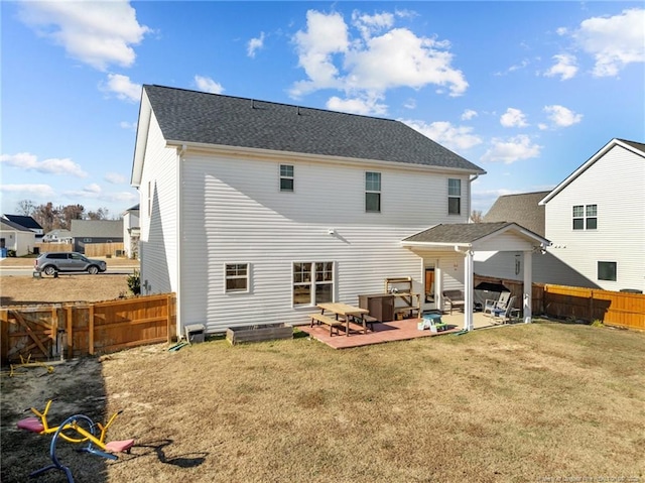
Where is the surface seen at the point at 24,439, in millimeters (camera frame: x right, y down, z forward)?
(-4605, 3054, 5695)

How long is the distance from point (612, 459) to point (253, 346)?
325 inches

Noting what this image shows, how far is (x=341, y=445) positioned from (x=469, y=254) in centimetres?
876

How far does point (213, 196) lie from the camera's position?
11.8 metres

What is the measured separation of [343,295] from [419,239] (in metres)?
3.76

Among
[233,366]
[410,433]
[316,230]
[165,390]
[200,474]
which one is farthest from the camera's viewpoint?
[316,230]

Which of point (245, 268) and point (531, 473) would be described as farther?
point (245, 268)

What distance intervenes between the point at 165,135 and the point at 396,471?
1046cm

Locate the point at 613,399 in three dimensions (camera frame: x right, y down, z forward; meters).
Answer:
(5.72, 3.11, 7.25)

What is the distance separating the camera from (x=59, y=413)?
21.5 feet

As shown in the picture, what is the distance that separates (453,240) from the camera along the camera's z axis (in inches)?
513

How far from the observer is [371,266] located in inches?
564

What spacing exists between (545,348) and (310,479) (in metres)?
9.22

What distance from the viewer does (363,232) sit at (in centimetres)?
1417

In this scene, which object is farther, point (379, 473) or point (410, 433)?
point (410, 433)

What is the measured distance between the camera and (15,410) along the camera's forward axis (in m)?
6.70

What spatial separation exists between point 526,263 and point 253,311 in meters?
10.3

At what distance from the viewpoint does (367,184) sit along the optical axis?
14.3 meters

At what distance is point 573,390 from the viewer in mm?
7715

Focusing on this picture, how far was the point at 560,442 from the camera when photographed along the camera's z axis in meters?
5.60

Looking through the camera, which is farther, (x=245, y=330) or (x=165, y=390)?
(x=245, y=330)

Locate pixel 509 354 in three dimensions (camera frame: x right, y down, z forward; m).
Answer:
(5.21, 3.15, 10.27)

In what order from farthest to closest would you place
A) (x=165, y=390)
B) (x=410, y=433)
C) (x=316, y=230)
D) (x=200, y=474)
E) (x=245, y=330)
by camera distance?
1. (x=316, y=230)
2. (x=245, y=330)
3. (x=165, y=390)
4. (x=410, y=433)
5. (x=200, y=474)
